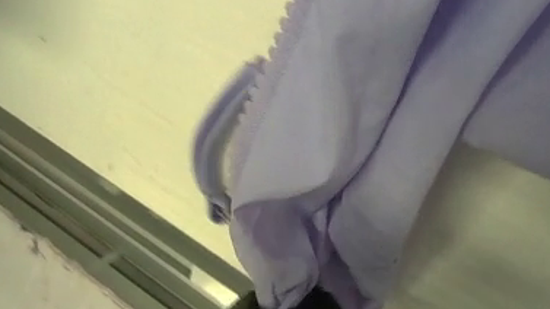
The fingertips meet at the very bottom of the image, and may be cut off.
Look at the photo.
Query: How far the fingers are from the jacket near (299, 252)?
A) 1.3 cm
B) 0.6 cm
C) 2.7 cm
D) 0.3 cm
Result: C
